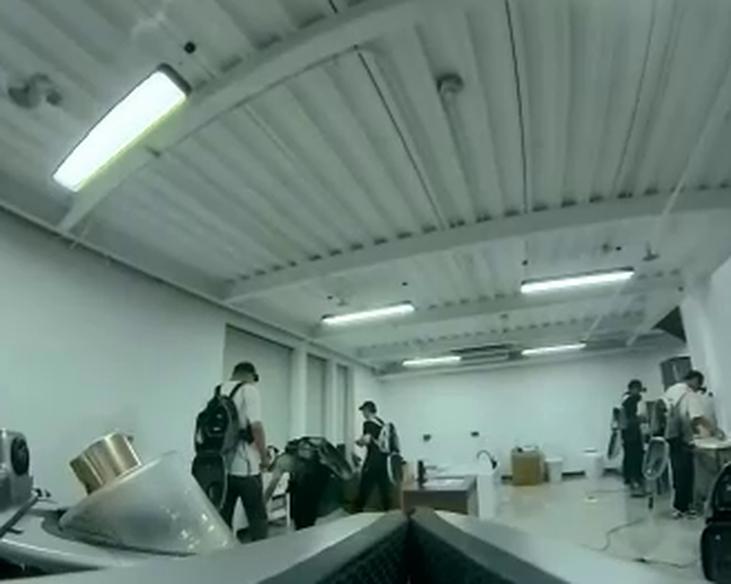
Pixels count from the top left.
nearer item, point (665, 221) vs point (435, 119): Point (435, 119)
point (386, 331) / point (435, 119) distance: 3.37m
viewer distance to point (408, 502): 2.03m
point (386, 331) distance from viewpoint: 4.88m
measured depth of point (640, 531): 2.00m
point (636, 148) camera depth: 1.85m
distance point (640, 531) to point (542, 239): 2.98m
